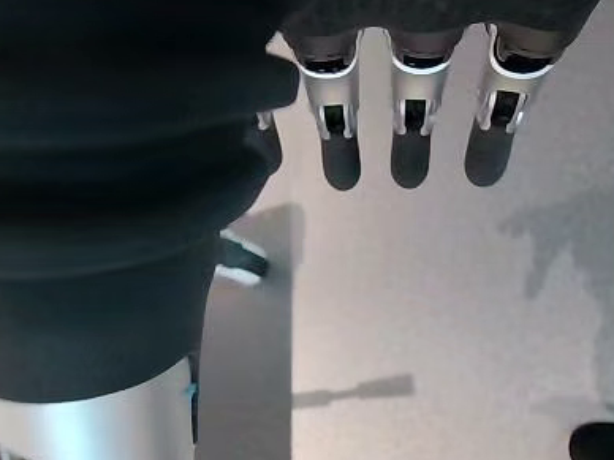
The surface at x=610, y=133 is more remote from the camera than the surface at x=212, y=264 by 54.4 cm.
Comparing the surface at x=261, y=441 with the surface at x=464, y=403, the nearer to the camera is the surface at x=464, y=403.
Of the surface at x=595, y=198 and the surface at x=329, y=321, the camera is farther from the surface at x=329, y=321.
The depth at the surface at x=154, y=199 is 6.5 cm.
Going straight from the surface at x=464, y=403 to the surface at x=595, y=198 covers 31.5 cm.
